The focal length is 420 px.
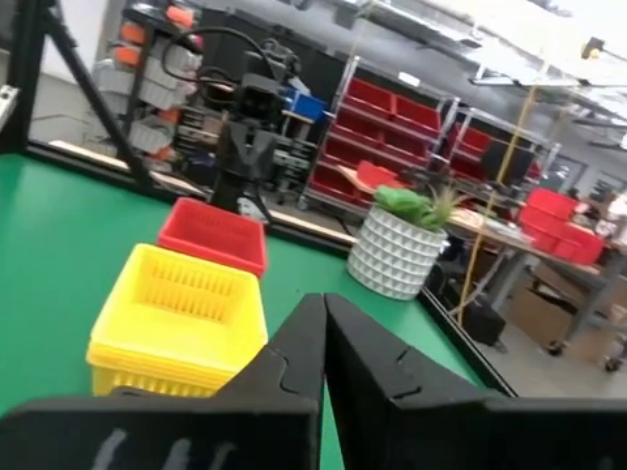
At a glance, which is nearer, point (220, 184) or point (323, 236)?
point (220, 184)

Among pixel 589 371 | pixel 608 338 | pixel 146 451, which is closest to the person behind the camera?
pixel 146 451

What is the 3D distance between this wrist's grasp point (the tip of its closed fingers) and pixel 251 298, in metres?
0.252

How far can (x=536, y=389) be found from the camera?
2.417 meters

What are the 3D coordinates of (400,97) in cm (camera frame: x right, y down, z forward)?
(64.1, -102.8, 322.2)

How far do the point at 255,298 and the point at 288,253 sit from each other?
252mm

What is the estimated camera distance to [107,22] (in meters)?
3.104

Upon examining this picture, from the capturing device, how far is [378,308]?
551 mm

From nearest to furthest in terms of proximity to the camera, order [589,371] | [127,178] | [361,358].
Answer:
[361,358] < [127,178] < [589,371]

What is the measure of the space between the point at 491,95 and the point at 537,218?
202.8 cm

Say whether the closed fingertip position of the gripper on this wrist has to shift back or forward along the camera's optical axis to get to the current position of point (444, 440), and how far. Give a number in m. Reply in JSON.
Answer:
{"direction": "back", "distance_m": 0.065}

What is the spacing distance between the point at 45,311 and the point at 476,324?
9.369 ft

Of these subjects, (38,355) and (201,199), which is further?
(201,199)

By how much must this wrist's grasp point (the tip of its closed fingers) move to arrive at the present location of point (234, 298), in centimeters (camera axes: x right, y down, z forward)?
(-7.4, 3.8, 27.1)

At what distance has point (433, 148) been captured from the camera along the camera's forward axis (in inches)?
123.27

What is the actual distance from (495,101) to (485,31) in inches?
24.98

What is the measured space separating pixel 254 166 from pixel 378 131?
2.713 meters

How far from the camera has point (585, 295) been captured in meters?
3.118

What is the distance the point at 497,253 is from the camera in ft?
10.128

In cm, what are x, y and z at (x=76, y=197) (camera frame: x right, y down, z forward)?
(-27.4, -4.3, 47.0)

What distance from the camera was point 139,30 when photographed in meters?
2.310

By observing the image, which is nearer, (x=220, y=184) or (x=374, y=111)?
(x=220, y=184)

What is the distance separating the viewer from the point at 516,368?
2576 mm

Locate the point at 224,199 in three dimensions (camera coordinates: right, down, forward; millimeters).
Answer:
(-114, -46, 532)

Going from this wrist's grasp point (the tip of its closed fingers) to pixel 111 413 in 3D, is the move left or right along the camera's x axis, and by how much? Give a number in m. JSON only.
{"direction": "left", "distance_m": 0.019}

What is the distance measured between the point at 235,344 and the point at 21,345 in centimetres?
14.9

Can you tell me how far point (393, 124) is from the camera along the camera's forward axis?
3045mm
